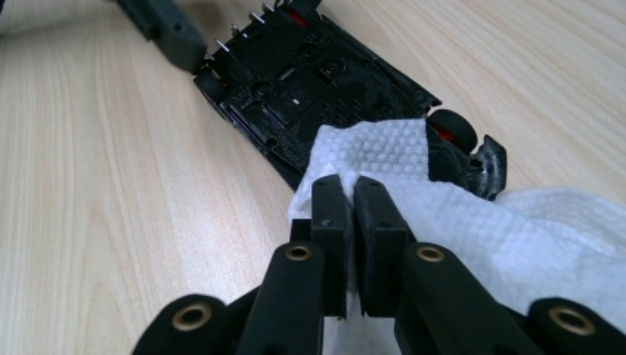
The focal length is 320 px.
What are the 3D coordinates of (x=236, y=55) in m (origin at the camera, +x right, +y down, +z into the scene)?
(-0.037, -0.059, 0.155)

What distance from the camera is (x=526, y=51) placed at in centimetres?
17.5

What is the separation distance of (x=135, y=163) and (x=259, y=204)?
0.260ft

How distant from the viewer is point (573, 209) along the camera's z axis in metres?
0.11

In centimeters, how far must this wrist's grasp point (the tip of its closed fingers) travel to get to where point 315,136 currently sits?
2.6

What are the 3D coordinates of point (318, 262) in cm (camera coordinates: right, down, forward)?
(0.1, 1.7, 6.4)

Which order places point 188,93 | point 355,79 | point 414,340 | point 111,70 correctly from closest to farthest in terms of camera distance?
point 414,340 < point 355,79 < point 188,93 < point 111,70

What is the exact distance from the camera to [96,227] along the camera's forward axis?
158 millimetres

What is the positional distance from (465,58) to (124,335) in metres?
0.21

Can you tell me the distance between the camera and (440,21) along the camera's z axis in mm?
198

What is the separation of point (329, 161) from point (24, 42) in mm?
305

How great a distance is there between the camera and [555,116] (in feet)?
0.50

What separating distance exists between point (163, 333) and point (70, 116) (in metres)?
0.21

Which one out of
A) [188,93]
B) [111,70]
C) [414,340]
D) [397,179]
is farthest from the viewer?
[111,70]

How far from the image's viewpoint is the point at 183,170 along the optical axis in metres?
0.17

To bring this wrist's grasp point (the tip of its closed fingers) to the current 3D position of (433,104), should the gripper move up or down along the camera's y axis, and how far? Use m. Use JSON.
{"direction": "up", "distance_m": 0.033}

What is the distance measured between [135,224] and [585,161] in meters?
0.21

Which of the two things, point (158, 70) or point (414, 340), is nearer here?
point (414, 340)

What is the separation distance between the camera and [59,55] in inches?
9.55

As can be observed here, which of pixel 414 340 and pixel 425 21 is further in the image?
pixel 425 21

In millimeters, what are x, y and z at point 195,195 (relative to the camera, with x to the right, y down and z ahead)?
(-58, 9, 160)

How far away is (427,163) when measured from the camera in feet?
0.33

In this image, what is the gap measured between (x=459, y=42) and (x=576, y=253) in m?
0.14

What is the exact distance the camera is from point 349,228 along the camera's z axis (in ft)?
0.25

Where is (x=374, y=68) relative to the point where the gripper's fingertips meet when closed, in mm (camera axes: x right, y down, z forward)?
(16, -50, 16)

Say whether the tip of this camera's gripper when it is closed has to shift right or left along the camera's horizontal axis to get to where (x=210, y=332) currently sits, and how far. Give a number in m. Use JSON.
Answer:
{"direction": "left", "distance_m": 0.025}
